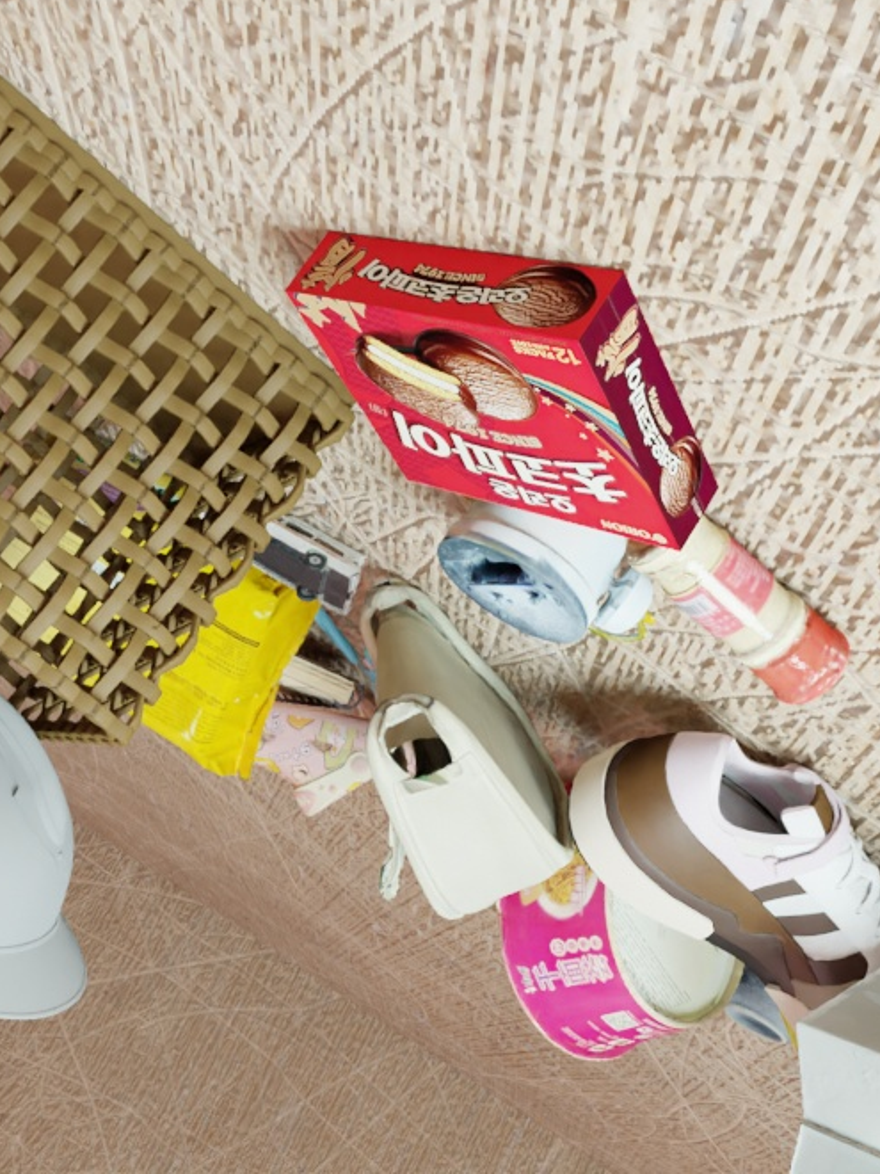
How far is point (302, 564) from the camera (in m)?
1.005
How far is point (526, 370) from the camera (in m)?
0.681
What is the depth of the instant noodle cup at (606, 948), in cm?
103.9
